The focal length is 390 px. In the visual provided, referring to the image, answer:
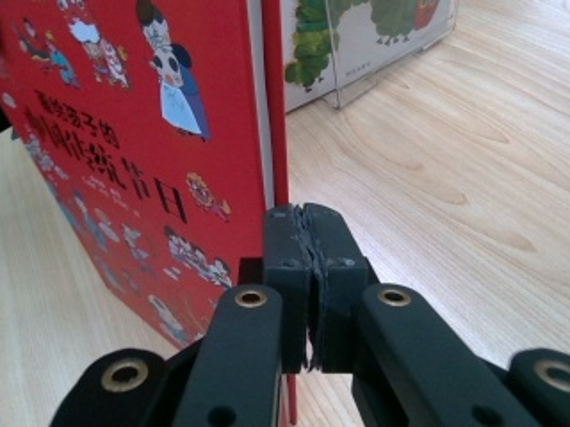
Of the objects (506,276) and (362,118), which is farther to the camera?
(362,118)

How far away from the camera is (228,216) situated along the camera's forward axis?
108 mm

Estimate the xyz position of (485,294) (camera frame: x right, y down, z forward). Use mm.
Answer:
(121, 49, 239)

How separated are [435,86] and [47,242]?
14.71 inches

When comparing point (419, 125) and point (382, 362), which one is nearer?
point (382, 362)

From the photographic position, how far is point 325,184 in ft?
1.02

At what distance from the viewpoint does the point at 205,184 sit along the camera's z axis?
0.10 metres

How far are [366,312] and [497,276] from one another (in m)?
0.21

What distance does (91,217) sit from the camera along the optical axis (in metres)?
0.21

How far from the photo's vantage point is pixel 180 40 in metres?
0.08

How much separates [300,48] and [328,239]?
0.28m

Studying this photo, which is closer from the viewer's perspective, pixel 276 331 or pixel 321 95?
pixel 276 331

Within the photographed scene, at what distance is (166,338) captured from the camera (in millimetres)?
262

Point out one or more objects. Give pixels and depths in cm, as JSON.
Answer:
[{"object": "red back cover", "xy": [276, 98], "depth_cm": 7.9}]

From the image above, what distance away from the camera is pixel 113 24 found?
86mm

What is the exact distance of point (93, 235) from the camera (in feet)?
0.76

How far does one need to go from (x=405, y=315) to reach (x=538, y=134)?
11.65 inches

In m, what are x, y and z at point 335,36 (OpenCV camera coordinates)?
(0.040, -0.141, 0.309)
